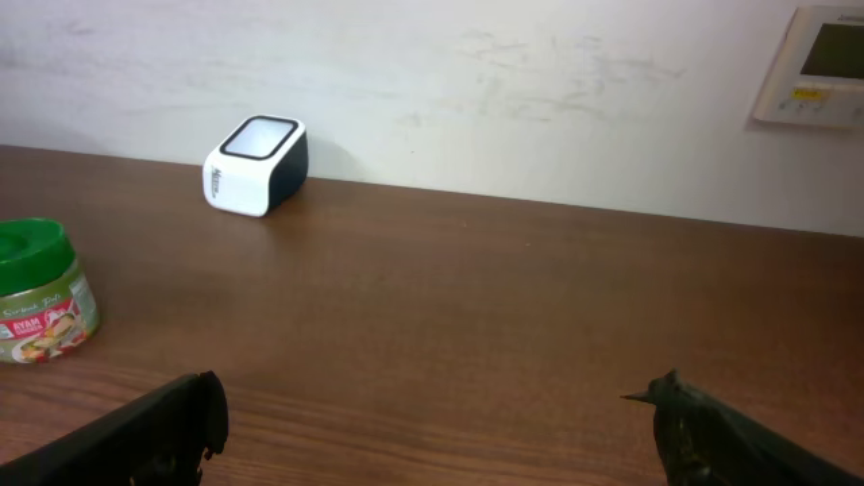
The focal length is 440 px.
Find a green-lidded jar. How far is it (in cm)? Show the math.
Position in the image: (49, 316)
Edges: (49, 220), (49, 358)
Size in the image = 358 - 220 = 138 px
Actual size ≈ 9.8 cm
Distance = focal length × actual size / size in the image = 440 × 9.8 / 138 = 31.2 cm
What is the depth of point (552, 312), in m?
0.402
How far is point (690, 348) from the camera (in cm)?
37.2
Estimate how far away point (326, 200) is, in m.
0.577
